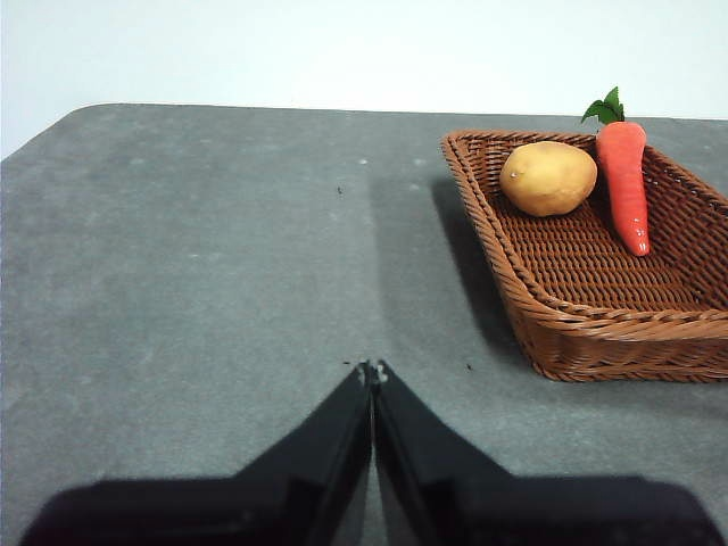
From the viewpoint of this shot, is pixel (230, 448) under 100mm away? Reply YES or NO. NO
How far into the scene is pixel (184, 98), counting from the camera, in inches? Pixel (184, 98) sits about 27.6in away.
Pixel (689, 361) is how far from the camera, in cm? 28.1cm from the camera.
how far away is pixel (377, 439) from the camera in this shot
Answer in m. Somewhere near 0.113m.
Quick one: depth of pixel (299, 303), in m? That's 0.347m.
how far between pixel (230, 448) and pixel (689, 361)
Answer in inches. ~9.6in
